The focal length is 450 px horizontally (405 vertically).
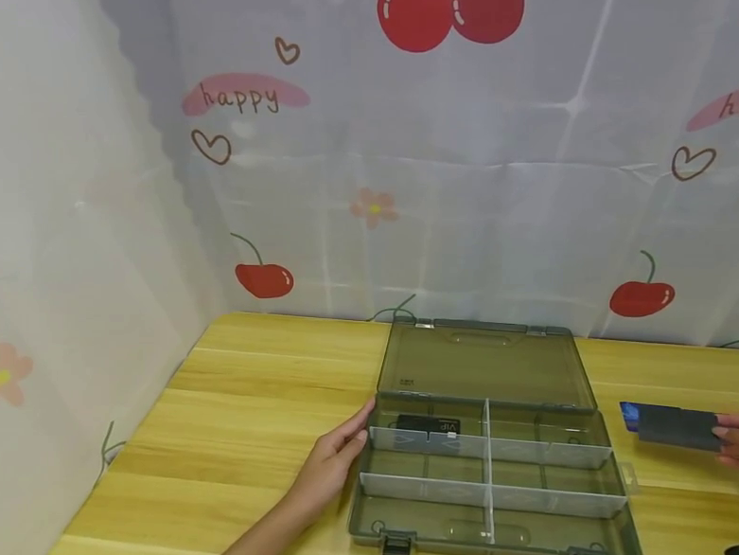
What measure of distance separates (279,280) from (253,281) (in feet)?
0.153

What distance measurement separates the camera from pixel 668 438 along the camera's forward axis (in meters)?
0.551

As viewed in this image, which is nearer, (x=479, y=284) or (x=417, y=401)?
(x=417, y=401)

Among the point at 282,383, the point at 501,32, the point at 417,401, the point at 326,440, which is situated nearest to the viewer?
the point at 501,32

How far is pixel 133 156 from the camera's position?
573 mm

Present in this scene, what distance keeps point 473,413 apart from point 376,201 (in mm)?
353

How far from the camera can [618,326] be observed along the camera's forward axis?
2.346ft

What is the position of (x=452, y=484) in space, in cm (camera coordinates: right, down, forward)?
(9.5, 26.3, 50.0)

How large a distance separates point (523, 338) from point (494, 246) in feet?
0.630

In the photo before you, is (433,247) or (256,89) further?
(433,247)

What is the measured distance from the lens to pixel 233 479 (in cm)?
56.4

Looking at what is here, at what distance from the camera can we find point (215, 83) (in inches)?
22.36

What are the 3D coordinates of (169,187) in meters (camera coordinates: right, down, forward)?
(-0.266, -0.132, 0.635)

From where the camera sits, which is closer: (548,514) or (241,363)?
(548,514)

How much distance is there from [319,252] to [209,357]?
0.259m

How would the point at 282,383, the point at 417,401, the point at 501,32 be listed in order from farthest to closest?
the point at 282,383, the point at 417,401, the point at 501,32

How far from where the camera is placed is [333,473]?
0.493 meters

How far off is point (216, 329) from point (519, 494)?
0.561m

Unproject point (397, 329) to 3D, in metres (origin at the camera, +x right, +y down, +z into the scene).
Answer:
(0.047, 0.097, 0.755)

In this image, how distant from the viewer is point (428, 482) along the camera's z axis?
505 millimetres

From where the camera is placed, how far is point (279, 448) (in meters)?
0.597

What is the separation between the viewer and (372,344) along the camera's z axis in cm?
74.7

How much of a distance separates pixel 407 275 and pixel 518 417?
11.34 inches
